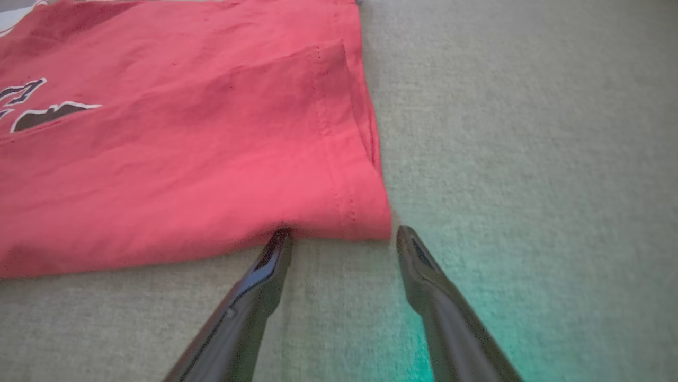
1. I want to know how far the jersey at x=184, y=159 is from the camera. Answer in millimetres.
about 124 millimetres
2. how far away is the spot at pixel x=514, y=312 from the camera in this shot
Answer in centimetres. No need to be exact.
about 9 centimetres
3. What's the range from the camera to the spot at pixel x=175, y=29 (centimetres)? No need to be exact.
about 17 centimetres
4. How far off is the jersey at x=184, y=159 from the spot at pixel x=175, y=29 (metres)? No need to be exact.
about 0.11 metres
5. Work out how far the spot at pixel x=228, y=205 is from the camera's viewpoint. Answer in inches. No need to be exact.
about 4 inches
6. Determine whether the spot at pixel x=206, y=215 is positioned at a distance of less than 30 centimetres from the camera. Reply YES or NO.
YES
